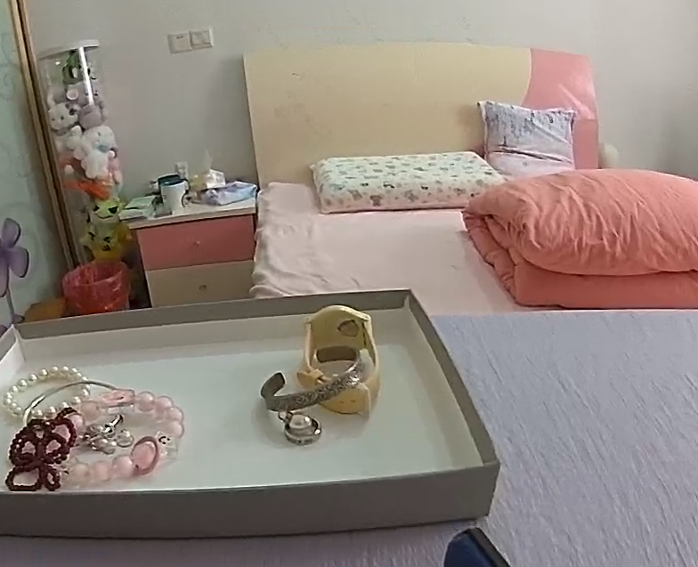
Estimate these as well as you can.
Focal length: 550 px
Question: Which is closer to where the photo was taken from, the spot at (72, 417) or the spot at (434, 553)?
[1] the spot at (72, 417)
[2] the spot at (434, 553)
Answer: [2]

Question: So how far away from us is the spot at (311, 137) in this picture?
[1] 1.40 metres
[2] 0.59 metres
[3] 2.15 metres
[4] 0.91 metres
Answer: [3]

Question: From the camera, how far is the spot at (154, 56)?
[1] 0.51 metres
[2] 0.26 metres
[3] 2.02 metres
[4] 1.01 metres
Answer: [3]

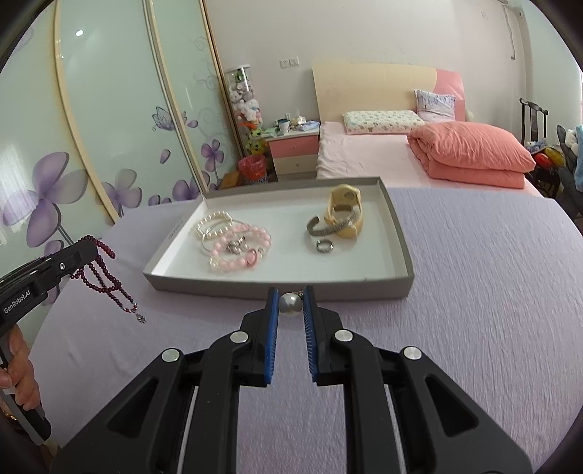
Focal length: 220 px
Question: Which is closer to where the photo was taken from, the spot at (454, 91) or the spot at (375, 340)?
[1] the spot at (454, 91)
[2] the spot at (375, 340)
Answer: [2]

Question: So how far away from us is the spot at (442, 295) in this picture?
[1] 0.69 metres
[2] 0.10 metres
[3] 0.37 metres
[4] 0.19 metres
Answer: [4]

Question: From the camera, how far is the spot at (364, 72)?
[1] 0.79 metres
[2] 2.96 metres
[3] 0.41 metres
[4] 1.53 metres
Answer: [4]

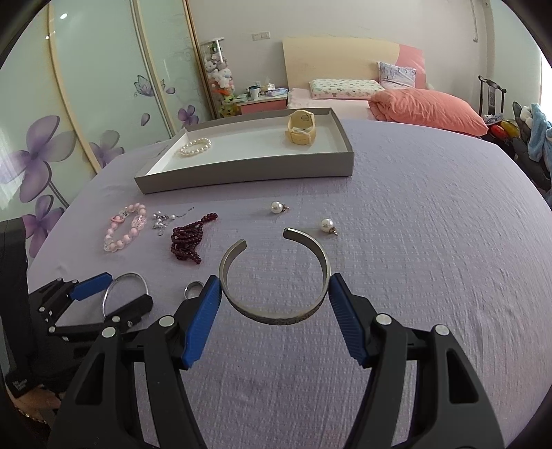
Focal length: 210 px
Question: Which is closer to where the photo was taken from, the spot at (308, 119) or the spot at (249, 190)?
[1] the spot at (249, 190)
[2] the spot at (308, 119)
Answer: [1]

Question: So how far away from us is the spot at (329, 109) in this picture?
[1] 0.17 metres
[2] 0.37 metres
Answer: [2]

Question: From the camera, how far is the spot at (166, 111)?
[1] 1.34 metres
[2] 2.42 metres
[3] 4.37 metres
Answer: [1]

